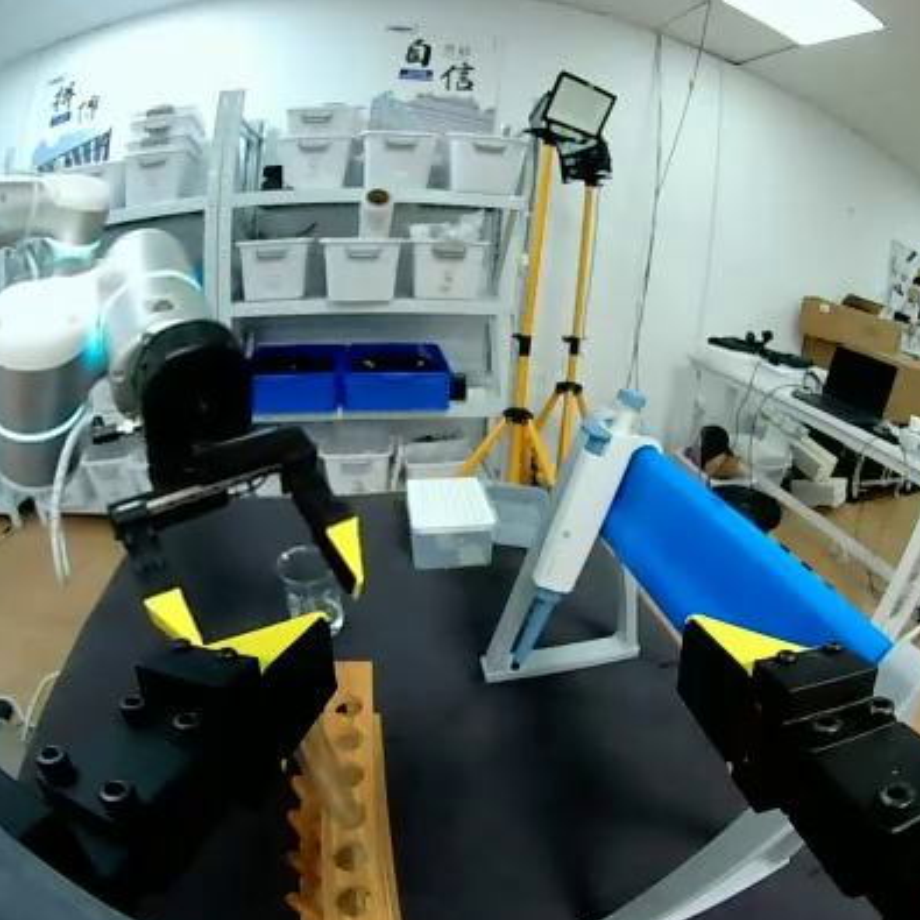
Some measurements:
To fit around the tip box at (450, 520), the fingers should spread 0.109 meters.
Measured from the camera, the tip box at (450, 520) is 0.601 meters away.
